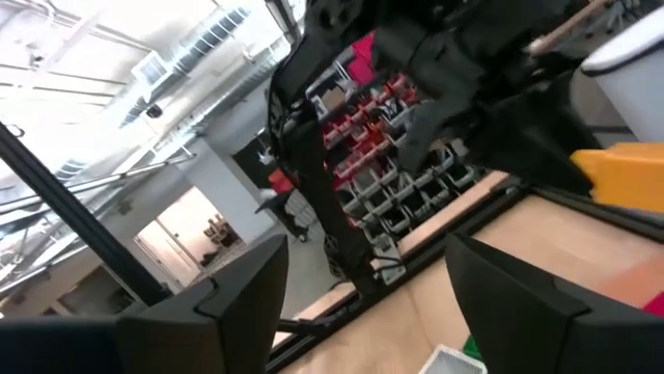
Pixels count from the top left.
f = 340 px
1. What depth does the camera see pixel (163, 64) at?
12.3 ft
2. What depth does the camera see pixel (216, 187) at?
17.6 ft
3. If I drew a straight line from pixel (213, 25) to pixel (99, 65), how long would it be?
4.0 ft
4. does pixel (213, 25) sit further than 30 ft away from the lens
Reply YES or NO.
NO
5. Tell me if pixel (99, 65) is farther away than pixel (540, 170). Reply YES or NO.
YES
